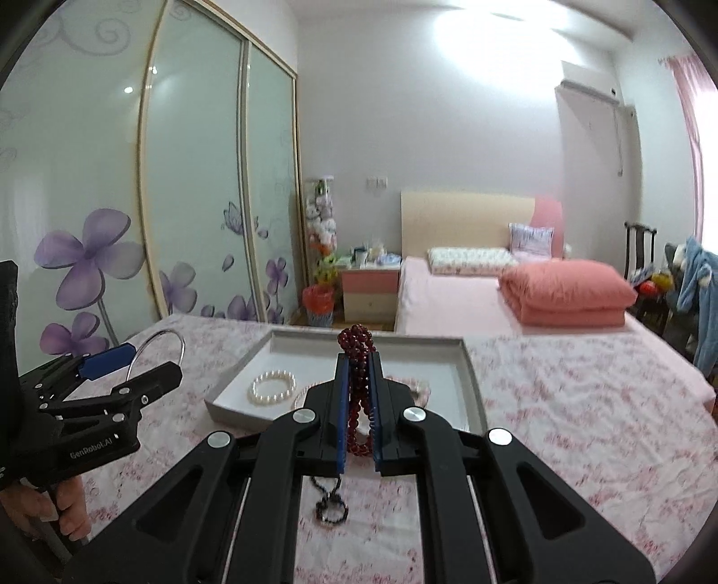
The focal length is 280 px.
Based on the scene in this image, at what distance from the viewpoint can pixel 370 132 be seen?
81.63 inches

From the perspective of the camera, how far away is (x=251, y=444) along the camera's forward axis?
2.63 inches

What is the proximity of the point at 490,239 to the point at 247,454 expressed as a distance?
7.773 ft

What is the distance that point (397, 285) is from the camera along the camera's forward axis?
2.065 metres

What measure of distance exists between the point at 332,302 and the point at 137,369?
1.815 m

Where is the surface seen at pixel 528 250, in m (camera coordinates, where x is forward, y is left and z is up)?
(1.923, -1.371, 0.329)

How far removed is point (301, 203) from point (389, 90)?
1.280 m

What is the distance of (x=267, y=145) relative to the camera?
1717mm

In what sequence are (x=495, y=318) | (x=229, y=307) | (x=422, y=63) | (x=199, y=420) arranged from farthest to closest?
(x=422, y=63) → (x=229, y=307) → (x=495, y=318) → (x=199, y=420)

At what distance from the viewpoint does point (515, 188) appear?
198.0cm

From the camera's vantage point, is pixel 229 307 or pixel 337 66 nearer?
pixel 229 307

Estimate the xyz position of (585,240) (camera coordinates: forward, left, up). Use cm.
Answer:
(194.4, -216.1, 49.0)

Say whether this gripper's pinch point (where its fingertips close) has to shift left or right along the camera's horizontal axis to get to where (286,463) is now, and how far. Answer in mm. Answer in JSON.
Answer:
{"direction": "left", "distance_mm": 18}

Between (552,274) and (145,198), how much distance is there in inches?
69.70

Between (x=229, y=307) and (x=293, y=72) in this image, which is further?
(x=293, y=72)

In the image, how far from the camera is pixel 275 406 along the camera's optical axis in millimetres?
327

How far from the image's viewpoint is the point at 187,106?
0.916 m

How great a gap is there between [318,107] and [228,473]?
8.670 ft

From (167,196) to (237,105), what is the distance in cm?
82.6

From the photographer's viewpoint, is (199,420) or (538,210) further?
(538,210)

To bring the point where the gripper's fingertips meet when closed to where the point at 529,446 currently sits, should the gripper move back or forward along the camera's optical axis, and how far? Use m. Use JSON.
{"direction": "forward", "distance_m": 0.098}

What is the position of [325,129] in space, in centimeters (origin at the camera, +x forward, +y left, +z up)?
(212.3, 29.4, 141.9)

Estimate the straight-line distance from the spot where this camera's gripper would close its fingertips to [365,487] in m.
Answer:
0.171

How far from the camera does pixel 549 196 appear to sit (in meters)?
1.924

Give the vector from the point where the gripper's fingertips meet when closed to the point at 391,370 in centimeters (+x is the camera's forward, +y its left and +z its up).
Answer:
(27.1, -4.8, -8.1)

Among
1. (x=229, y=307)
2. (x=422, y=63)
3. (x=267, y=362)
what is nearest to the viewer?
(x=267, y=362)

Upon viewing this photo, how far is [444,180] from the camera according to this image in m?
2.096
